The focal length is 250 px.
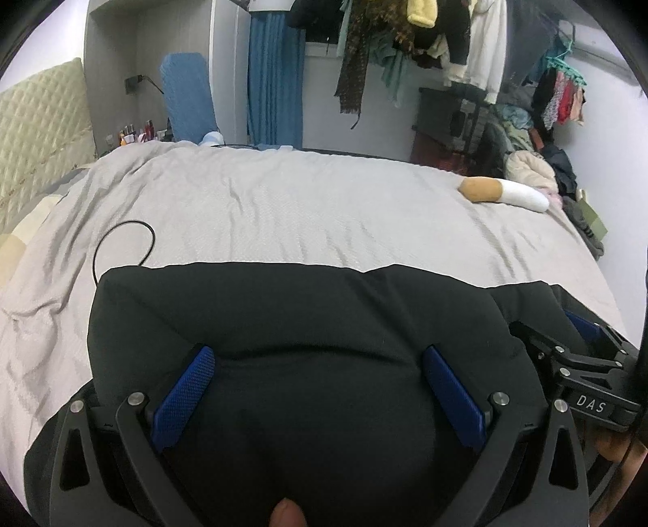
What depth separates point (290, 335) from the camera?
0.379ft

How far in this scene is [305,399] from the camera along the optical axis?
0.097m

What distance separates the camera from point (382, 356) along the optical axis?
0.111 meters

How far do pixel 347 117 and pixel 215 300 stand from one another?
6.988ft

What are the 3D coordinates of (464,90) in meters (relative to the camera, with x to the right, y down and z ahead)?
(0.943, -1.180, 1.093)

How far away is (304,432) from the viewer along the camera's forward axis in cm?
8.6

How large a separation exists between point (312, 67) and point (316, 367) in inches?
81.63

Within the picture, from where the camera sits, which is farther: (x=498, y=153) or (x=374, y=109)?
(x=374, y=109)

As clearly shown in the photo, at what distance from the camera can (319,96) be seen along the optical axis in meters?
1.631

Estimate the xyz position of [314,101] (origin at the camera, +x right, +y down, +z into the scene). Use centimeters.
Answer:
(-3.9, -136.2, 166.2)

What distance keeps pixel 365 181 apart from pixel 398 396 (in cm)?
53.1

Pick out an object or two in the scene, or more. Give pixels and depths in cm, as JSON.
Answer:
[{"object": "black garment", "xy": [308, 324], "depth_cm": 11.9}, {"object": "grey bedsheet", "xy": [308, 215], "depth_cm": 43.2}]

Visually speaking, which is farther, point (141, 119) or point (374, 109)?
point (374, 109)

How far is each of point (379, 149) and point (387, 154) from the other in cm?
9.5

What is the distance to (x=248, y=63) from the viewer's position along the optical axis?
50.42 inches

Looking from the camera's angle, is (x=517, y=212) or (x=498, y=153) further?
(x=498, y=153)

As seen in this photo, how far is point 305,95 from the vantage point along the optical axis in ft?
5.306

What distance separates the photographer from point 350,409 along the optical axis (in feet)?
0.307
